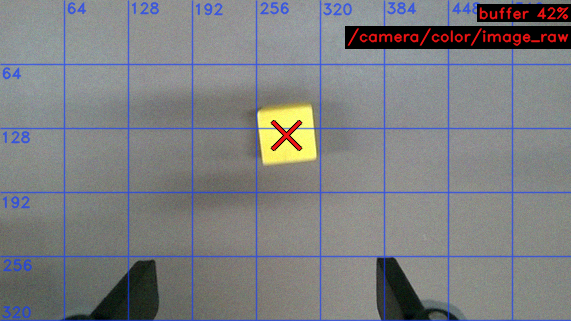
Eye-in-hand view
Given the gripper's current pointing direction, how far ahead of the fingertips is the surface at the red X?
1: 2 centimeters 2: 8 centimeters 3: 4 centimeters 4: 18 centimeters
4: 18 centimeters

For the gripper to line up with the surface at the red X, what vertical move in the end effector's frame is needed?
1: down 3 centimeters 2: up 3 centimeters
2: up 3 centimeters

